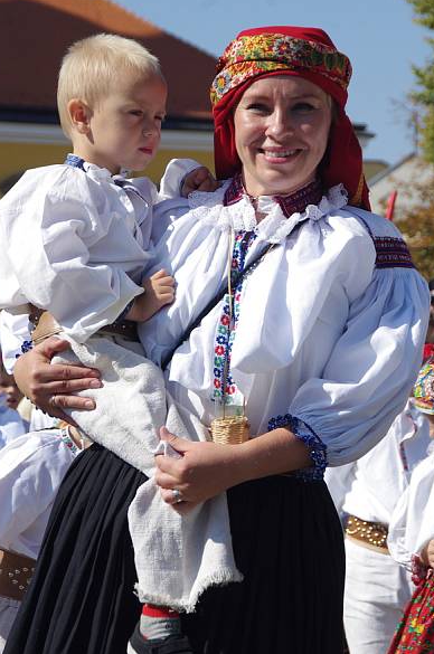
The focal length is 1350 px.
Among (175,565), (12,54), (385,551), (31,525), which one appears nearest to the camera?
(175,565)

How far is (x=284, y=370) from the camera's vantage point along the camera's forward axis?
2884 mm

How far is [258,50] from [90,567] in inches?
47.0

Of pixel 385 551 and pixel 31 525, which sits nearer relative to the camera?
pixel 31 525

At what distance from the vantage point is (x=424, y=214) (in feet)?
77.2

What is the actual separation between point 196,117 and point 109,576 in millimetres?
24534

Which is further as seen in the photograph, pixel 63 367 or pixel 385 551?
pixel 385 551

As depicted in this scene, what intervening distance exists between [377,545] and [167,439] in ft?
11.5

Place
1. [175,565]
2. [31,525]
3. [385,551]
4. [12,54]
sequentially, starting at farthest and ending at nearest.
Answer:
[12,54]
[385,551]
[31,525]
[175,565]

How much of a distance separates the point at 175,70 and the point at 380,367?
87.7 feet

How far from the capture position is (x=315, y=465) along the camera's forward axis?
279 centimetres

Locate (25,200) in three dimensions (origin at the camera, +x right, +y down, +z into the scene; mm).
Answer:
(-429, -283, 3014)

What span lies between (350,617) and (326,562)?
3.25 meters

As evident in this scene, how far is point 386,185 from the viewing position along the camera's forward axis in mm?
37841

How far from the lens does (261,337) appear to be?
110 inches

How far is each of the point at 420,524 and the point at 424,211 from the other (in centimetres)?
1879

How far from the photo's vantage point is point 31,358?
3065mm

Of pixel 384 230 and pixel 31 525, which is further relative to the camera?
pixel 31 525

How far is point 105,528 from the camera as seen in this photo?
2.87 m

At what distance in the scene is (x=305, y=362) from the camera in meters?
2.89

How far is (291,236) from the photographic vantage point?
301cm

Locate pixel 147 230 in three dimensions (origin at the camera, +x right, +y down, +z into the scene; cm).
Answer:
(-16, -22, 314)

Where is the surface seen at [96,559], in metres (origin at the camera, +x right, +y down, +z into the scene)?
(-0.26, 0.50, 2.87)
